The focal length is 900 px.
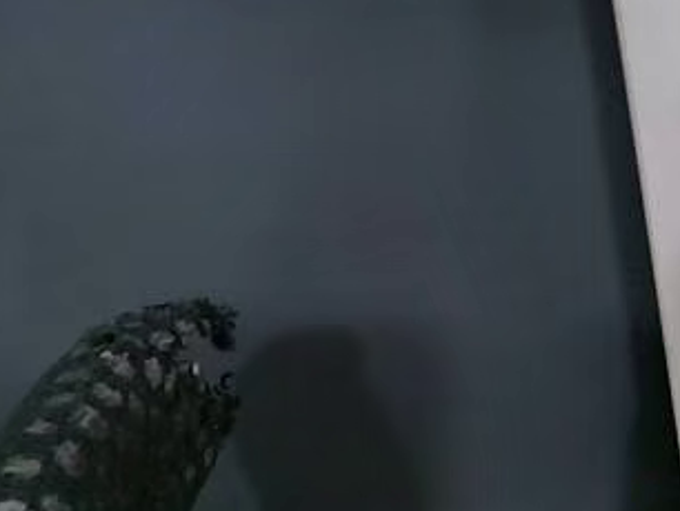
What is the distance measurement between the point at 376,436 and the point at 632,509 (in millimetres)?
43

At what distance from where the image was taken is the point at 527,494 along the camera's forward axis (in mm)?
140

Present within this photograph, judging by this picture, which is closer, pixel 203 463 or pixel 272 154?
pixel 203 463

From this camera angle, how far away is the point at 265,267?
0.149 m

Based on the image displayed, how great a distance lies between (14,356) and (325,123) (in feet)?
0.205

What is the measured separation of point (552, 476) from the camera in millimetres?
141

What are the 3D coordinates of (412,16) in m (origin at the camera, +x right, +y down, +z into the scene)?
(0.013, -0.043, 0.163)

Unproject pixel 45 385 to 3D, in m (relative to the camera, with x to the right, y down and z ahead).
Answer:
(-0.026, 0.011, 0.081)

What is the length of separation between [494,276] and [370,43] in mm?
47

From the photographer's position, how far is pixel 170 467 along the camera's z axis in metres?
0.083

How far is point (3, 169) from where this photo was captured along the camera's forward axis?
0.495 feet

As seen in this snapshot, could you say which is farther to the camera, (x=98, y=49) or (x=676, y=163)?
(x=98, y=49)

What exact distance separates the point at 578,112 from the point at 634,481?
0.064 meters

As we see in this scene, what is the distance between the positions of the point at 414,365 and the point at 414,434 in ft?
0.036

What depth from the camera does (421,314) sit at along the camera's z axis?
14.8 cm

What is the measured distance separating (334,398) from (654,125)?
0.209 feet

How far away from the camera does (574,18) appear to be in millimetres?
164

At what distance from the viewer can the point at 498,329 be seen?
14.7 cm

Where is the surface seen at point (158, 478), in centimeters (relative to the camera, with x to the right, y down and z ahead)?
(-1.6, 2.0, 8.0)

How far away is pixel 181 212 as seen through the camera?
0.495 ft

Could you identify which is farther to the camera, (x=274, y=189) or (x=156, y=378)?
(x=274, y=189)
